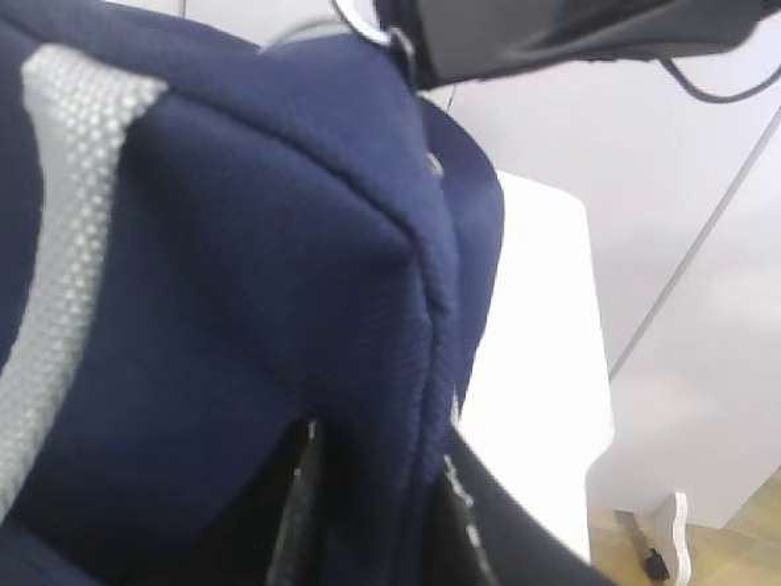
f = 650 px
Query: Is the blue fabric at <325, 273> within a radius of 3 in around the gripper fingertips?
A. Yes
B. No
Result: A
